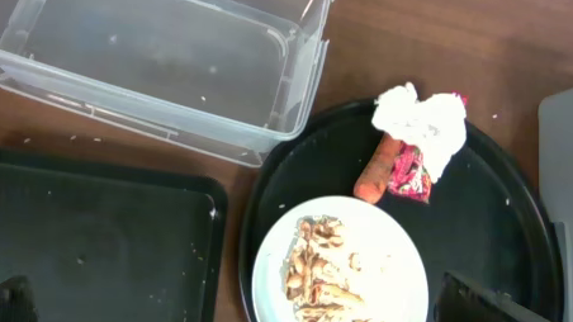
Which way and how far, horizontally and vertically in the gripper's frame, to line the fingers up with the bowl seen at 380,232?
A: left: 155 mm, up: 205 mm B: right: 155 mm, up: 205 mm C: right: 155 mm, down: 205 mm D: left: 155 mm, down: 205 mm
C
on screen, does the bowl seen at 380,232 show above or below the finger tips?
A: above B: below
A
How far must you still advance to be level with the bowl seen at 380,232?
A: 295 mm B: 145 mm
A
